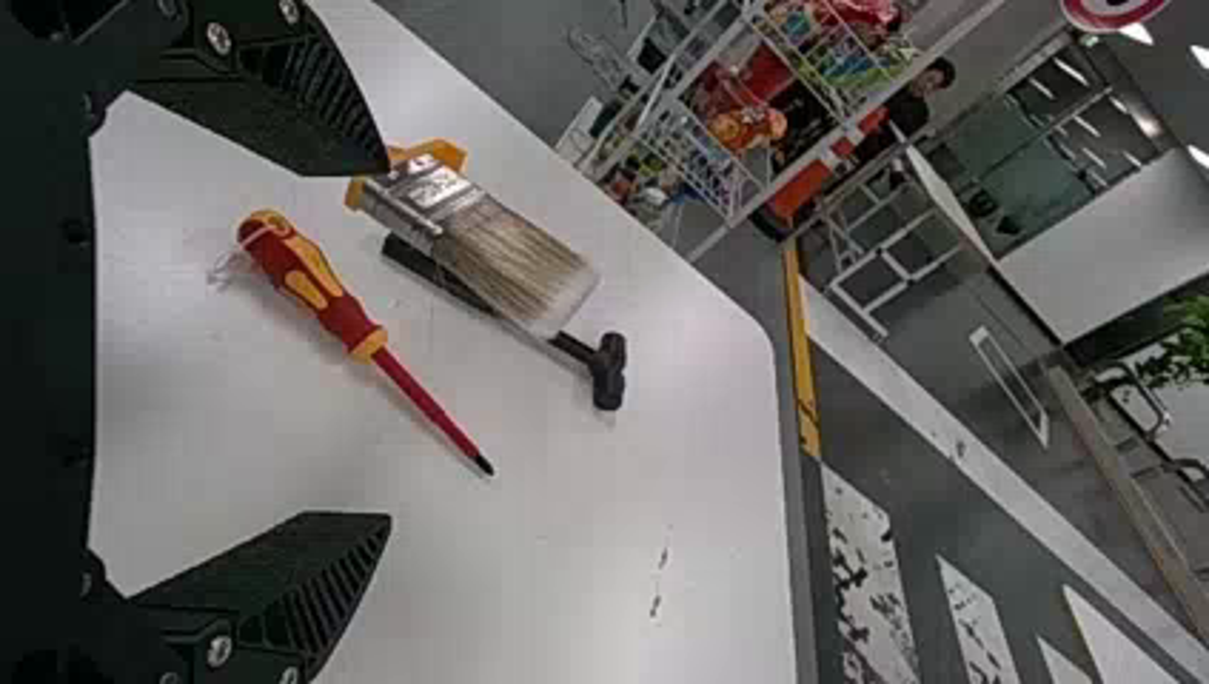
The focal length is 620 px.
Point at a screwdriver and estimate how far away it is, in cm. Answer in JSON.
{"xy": [292, 260], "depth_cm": 33.9}
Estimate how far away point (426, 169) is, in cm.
26.1
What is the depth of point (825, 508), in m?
2.08
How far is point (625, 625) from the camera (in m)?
0.38
